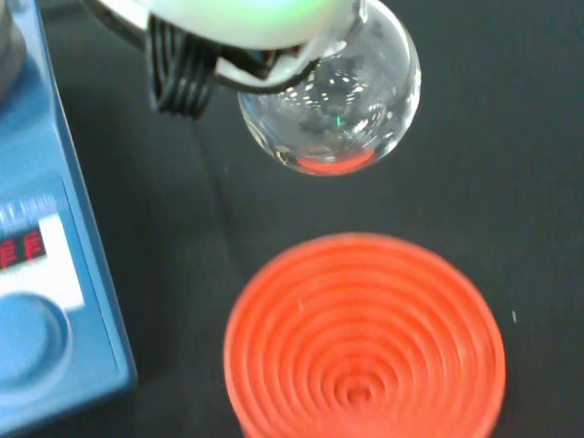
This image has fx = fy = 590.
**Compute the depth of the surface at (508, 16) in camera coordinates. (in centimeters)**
37.0 cm

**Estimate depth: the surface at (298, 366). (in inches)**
10.0 in

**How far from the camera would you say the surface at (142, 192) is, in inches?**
13.1 in

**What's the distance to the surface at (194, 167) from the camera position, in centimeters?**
33.9 cm

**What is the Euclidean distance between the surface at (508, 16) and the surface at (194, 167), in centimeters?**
21.5 cm

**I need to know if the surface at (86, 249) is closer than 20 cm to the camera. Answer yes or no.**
no

